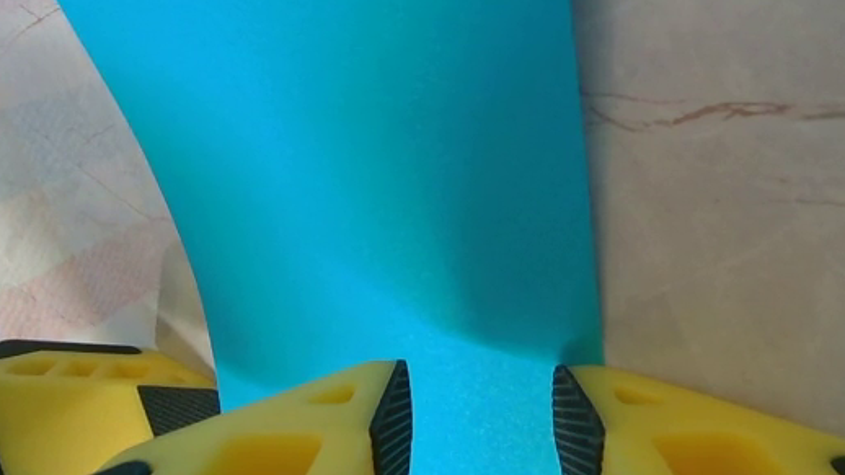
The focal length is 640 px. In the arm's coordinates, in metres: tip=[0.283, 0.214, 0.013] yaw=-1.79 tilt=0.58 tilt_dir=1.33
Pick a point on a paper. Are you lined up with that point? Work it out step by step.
Paper: at (340, 35)
Going straight down, the gripper lands at: (508, 366)
Error right in the image ~ -0.027 m
Error up in the image ~ 0.048 m
Image right, in the arm's axes = (cos(yaw), sin(yaw)) = (cos(-1.79), sin(-1.79)) = (-0.217, -0.976)
Image up, in the arm's axes = (-sin(yaw), cos(yaw)) = (0.976, -0.217)
Move = error right * image right + error up * image up = -0.027 * (-0.217, -0.976) + 0.048 * (0.976, -0.217) = (0.053, 0.016) m
Target = tip + move = (0.283, 0.214) + (0.053, 0.016) = (0.336, 0.230) m
Distance to move = sqrt(0.053**2 + 0.016**2) = 0.055 m
Lined up (within 0.02 m)? 0.055 >= 0.02, so no
